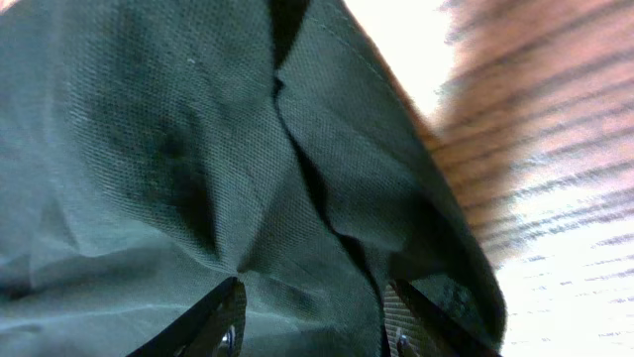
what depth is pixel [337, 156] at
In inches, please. roughly 3.5 inches
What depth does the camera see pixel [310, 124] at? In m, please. roughly 0.087 meters
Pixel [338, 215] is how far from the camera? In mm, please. roughly 95 millimeters
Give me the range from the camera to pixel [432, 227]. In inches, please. roughly 3.5 inches
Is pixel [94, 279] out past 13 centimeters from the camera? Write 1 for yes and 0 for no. 1
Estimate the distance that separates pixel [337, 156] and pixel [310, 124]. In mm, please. roughly 11 millimeters
